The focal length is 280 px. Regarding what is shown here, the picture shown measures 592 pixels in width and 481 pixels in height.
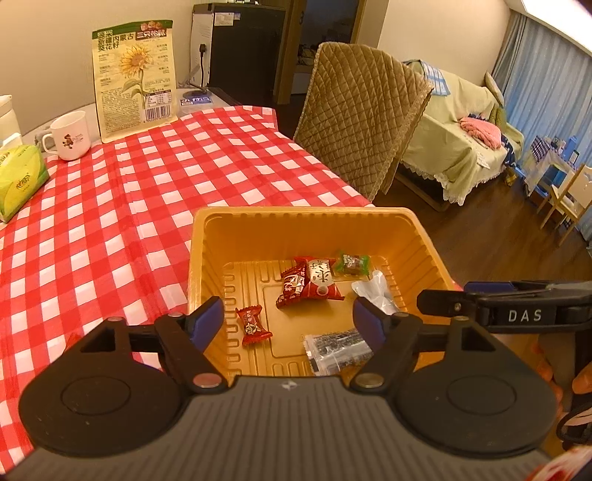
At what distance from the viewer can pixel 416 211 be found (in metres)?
1.795

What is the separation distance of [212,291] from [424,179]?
80.71 inches

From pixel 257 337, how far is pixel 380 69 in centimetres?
82.6

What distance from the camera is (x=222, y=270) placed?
31.2 centimetres

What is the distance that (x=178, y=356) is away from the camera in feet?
0.228

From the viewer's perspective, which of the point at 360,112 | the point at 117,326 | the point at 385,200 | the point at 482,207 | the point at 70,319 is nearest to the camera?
the point at 117,326

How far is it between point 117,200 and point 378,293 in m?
0.391

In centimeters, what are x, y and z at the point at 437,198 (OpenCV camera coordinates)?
(109.5, -26.4, 181.7)

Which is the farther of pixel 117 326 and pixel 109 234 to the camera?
pixel 109 234

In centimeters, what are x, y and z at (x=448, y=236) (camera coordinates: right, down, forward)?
(109.7, 1.3, 167.4)

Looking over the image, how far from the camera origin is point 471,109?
235.1 cm

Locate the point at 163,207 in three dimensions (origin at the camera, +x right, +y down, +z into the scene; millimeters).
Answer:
(-182, -39, 372)

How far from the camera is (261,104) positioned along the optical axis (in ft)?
3.533

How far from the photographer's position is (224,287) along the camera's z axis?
0.986 feet

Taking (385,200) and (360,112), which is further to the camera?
(385,200)

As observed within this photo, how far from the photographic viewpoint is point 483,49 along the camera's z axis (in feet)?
7.278

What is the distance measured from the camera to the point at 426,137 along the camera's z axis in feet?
5.442

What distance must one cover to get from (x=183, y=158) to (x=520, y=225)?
115.42 inches

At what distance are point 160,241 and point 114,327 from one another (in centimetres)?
26.9

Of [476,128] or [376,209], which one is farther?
[476,128]

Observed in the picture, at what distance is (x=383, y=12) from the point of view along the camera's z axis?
1.371m

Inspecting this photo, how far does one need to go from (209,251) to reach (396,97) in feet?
2.378

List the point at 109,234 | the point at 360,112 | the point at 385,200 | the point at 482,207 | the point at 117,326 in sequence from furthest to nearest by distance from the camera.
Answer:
the point at 482,207
the point at 385,200
the point at 360,112
the point at 109,234
the point at 117,326
